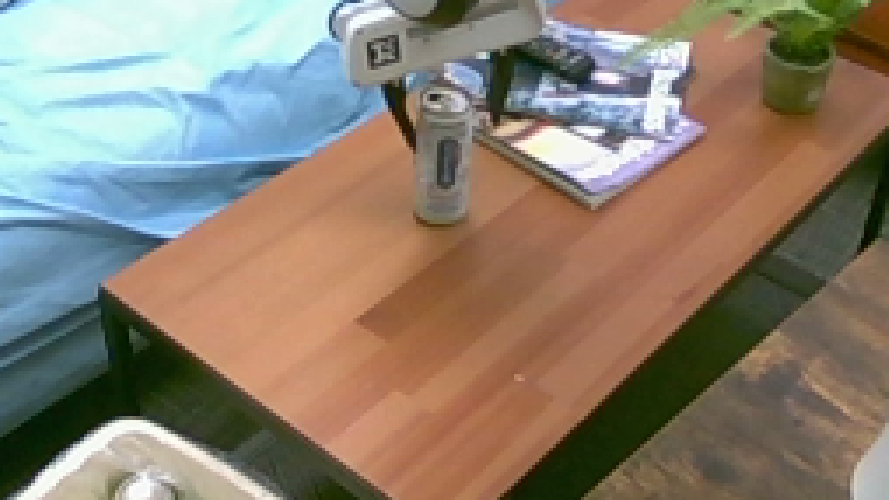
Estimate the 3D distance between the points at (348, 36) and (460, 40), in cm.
11.0
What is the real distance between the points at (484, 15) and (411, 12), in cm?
20.3
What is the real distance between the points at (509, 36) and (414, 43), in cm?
9.4
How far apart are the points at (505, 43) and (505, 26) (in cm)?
2.0
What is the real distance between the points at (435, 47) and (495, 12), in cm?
6.4
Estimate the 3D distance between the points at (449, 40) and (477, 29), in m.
0.03
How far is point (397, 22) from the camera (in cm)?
126.8
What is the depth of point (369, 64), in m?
1.29
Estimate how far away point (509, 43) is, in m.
1.32
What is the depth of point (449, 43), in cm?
129.9
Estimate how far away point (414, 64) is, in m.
1.30
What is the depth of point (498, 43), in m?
1.32
